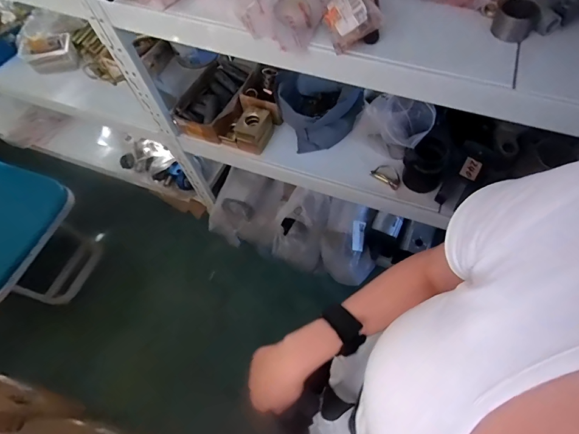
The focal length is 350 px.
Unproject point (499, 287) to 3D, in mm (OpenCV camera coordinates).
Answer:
(118, 40, 184)

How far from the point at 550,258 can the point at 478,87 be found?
39.5cm

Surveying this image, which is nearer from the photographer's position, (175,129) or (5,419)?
(175,129)

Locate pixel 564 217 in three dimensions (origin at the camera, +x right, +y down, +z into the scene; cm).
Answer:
(13.7, 0.0, 16.1)

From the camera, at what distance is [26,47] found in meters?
1.035

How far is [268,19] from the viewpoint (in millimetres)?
547

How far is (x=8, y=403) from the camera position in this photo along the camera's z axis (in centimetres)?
107.8

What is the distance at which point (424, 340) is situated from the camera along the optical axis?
0.230 metres

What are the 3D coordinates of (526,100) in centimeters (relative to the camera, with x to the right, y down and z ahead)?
(32.4, -15.9, 44.7)

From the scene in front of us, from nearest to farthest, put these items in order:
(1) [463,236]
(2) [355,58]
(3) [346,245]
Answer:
(1) [463,236] < (2) [355,58] < (3) [346,245]

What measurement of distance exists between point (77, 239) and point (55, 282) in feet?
0.588

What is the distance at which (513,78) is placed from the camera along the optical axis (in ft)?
1.491

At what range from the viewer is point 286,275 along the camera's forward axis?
145.7 centimetres

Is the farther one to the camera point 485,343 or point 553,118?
point 553,118

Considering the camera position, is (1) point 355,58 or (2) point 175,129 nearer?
(1) point 355,58

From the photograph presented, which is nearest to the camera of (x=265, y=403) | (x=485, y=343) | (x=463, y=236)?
(x=485, y=343)

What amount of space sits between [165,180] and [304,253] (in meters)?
0.540

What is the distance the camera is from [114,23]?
25.84 inches

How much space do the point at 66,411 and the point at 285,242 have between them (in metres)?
0.888

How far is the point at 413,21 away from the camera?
0.533 m

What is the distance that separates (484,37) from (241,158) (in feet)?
1.978

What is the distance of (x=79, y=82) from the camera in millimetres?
1082

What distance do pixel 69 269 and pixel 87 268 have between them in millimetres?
70
